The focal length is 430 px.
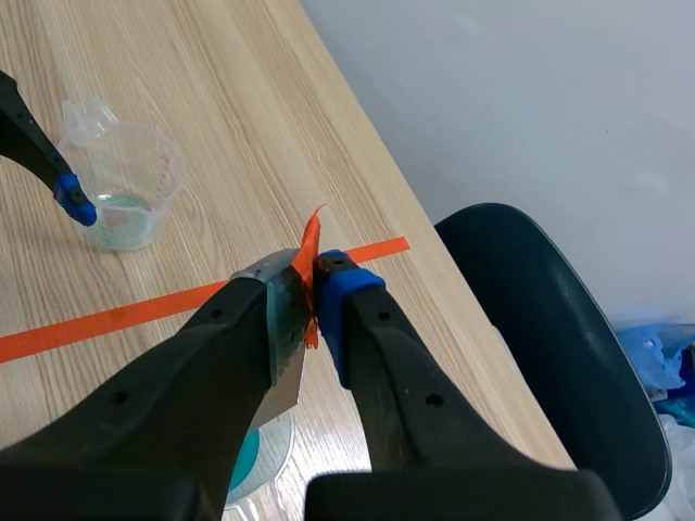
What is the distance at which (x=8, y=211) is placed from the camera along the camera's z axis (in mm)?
363

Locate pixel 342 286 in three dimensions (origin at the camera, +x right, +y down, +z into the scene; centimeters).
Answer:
(-0.3, 0.7, 10.5)

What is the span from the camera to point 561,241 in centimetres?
133.7

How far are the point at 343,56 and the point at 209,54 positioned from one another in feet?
1.460

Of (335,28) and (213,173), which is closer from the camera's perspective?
(213,173)

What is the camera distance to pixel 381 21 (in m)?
0.869

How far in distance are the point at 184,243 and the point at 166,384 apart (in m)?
0.386

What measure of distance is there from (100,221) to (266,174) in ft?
0.717

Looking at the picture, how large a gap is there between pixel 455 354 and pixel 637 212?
0.993 metres

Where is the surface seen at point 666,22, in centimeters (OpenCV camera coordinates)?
(59.3, -44.9, 79.8)

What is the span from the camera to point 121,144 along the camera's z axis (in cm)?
36.6

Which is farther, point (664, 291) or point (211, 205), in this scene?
point (664, 291)

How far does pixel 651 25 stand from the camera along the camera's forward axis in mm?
806

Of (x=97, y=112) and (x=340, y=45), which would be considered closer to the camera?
(x=97, y=112)

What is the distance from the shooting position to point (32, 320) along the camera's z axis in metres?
0.332

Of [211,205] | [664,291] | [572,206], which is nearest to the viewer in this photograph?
[211,205]

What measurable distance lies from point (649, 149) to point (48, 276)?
1217 millimetres

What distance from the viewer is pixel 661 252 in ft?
4.342

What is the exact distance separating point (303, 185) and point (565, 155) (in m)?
0.824

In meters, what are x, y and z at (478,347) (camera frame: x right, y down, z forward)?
(0.158, 0.114, 0.541)

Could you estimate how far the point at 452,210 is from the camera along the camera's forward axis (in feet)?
4.231

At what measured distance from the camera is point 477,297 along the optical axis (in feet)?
2.008

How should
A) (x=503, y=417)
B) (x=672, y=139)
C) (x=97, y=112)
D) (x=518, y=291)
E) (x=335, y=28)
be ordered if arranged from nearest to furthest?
(x=97, y=112) → (x=503, y=417) → (x=518, y=291) → (x=335, y=28) → (x=672, y=139)
